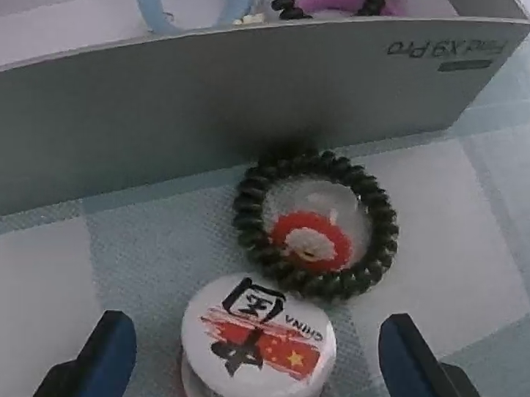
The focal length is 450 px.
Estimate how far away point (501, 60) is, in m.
0.127
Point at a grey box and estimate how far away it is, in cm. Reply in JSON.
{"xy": [28, 86], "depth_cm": 8.3}
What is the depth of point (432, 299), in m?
0.137
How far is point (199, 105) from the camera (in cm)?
10.9
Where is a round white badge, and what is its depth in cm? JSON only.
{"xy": [256, 347], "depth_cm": 11.2}
